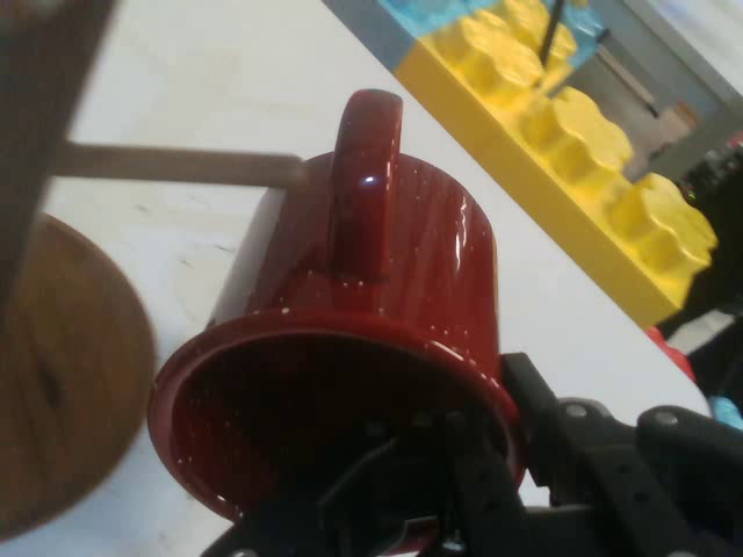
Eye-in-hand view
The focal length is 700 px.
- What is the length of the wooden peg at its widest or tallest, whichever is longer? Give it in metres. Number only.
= 0.061
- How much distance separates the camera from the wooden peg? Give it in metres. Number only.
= 0.191
